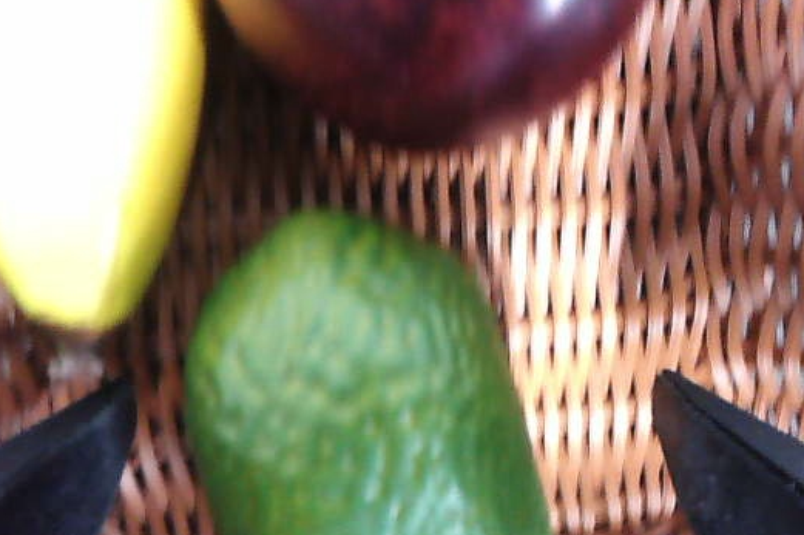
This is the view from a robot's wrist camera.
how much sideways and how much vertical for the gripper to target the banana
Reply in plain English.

4.9 cm to the left and 5.6 cm up, then it's aligned.

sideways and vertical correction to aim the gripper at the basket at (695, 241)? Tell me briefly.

6.4 cm to the right and 1.4 cm up.

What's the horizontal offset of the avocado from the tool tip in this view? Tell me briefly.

0.6 cm to the left.

